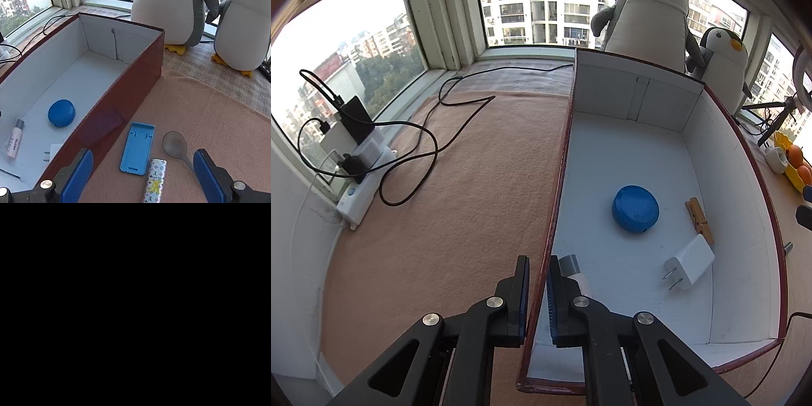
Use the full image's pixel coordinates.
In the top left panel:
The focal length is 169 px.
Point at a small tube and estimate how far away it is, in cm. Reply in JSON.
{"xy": [13, 138], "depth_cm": 22.6}
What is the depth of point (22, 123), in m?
0.252
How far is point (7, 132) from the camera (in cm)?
24.3
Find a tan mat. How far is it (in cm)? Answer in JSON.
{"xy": [223, 124], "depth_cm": 26.4}
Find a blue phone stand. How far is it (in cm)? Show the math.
Location: (138, 147)
Edges: (125, 146), (150, 151)
Size in the image = sqrt((150 - 125)^2 + (151 - 146)^2) = 25 px
Actual size: about 3.8 cm
Distance from the camera = focal length * actual size / size in the image = 169 * 3.8 / 25 = 25.7 cm
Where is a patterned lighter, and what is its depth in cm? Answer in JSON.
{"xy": [154, 187], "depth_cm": 20.2}
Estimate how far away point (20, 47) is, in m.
0.414
